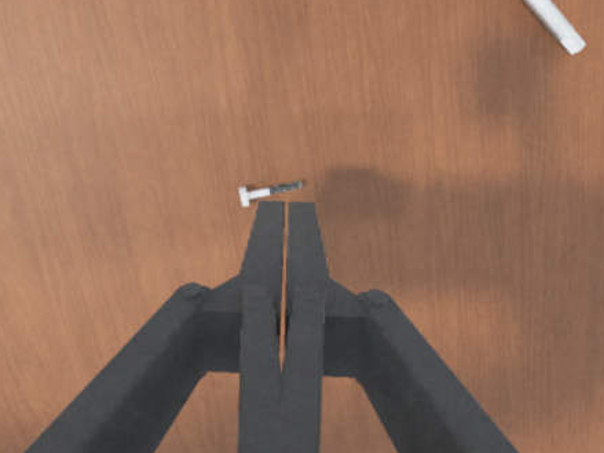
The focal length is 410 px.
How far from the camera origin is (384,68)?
7.62 inches

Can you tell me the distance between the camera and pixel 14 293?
0.636 ft

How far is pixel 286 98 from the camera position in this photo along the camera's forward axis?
0.620 ft

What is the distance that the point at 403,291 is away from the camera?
0.236 meters

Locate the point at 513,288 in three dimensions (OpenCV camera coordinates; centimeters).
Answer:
(12.4, 3.5, 25.0)

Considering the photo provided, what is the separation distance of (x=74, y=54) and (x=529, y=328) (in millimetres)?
288

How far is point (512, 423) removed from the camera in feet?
0.934

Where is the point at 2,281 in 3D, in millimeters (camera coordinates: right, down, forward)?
(-144, 26, 191)

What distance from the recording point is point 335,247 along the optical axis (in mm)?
219

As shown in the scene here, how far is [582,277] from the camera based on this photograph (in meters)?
0.258

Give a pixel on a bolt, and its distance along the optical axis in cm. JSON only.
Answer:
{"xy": [266, 192], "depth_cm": 19.5}

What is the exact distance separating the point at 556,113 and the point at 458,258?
9.2cm

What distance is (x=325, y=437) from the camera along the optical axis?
0.848 ft
